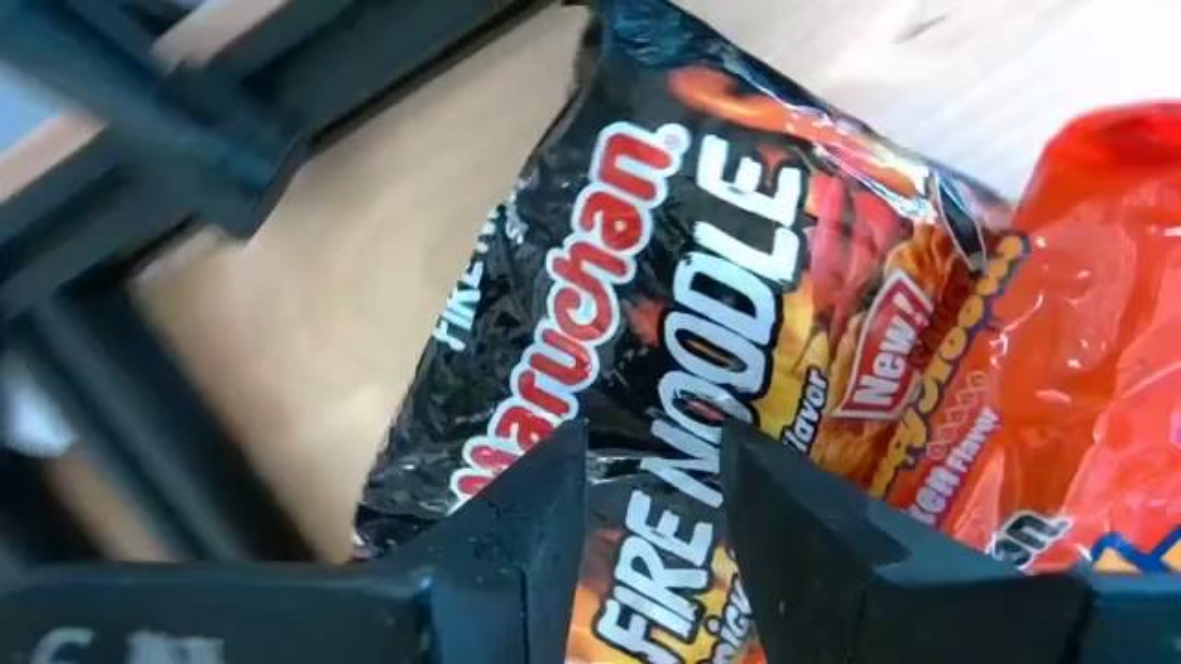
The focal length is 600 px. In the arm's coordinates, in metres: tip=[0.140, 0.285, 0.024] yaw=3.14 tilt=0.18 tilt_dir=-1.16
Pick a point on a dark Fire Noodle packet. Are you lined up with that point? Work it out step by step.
Dark Fire Noodle packet: at (683, 316)
Spot straight below the gripper: (650, 439)
Error right in the image ~ 0.005 m
Error up in the image ~ 0.023 m
Image right, in the arm's axes = (cos(yaw), sin(yaw)) = (cos(3.14), sin(3.14)) = (-1.000, 0.002)
Image up, in the arm's axes = (-sin(yaw), cos(yaw)) = (-0.002, -1.000)
Move = error right * image right + error up * image up = 0.005 * (-1.000, 0.002) + 0.023 * (-0.002, -1.000) = (-0.005, -0.023) m
Target = tip + move = (0.140, 0.285) + (-0.005, -0.023) = (0.135, 0.262) m
Length of the move = sqrt((-0.005)**2 + (-0.023)**2) = 0.024 m
Lined up (within 0.02 m)? 0.024 >= 0.02, so no
